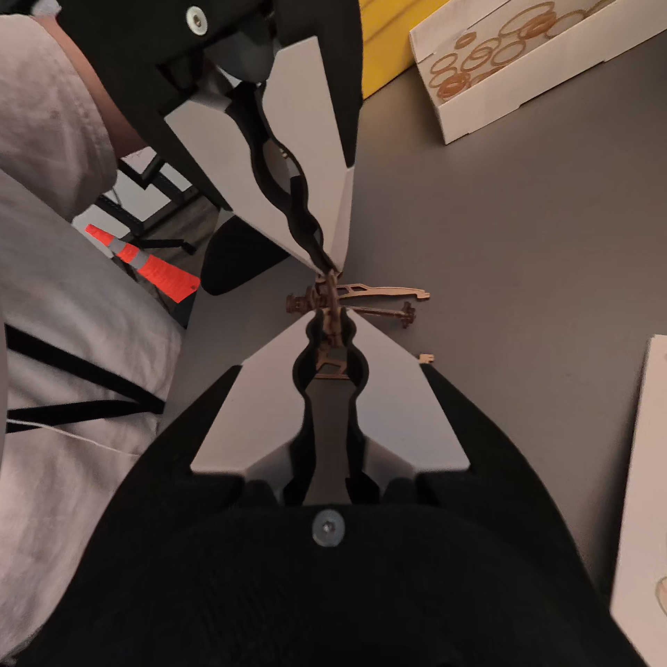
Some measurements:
Prompt: How far back from the lens is point column 590, row 417, in mm?
Response: 126 mm.

Prompt: What is the direct line distance between point column 590, row 417 and point column 639, row 77, in mm?
Response: 230 mm.

Prompt: Please report the distance between the lens and point column 226, row 80. Give it in mm.
Response: 118 mm.

Prompt: which is nearer, point column 105, row 159 or point column 625, row 539
Response: Point column 625, row 539.

Prompt: Measured from the camera, is point column 639, row 77 farther than point column 297, row 345? (Y/N)
Response: Y.

Prompt: Please verify whether the lens is less than 53 mm from point column 191, row 175. (Y/N)
Response: N.

